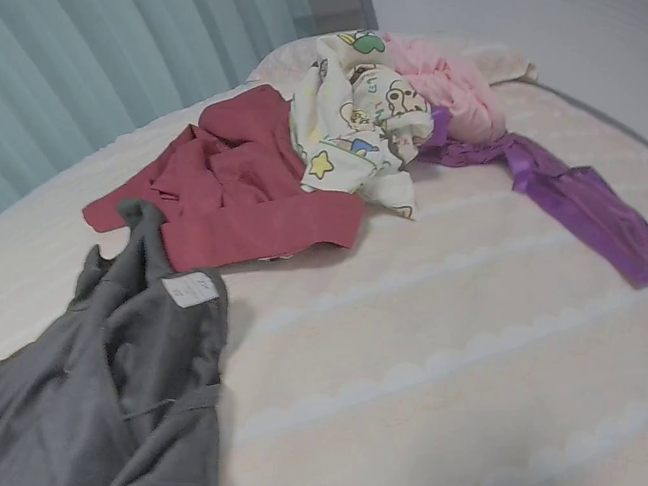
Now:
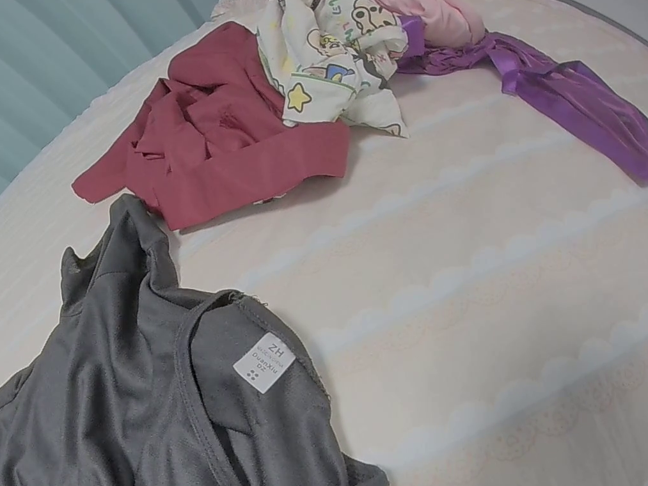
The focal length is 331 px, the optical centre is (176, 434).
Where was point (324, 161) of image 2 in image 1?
[335, 229]
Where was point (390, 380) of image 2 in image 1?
[376, 454]
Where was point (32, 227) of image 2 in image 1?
[34, 244]
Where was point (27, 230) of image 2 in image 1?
[28, 246]
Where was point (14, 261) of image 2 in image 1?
[8, 273]
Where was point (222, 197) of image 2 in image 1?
[230, 247]
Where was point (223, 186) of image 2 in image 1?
[233, 236]
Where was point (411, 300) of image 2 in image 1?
[405, 376]
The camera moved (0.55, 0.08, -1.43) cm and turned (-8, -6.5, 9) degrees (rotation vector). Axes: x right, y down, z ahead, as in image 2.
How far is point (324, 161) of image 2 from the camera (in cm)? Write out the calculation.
In image 1: (335, 229)
Lens distortion: too large to triangulate
Estimated depth ≈ 17.7 cm
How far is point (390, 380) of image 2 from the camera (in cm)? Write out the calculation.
In image 1: (376, 454)
Lens distortion: too large to triangulate
Estimated depth ≈ 15.5 cm
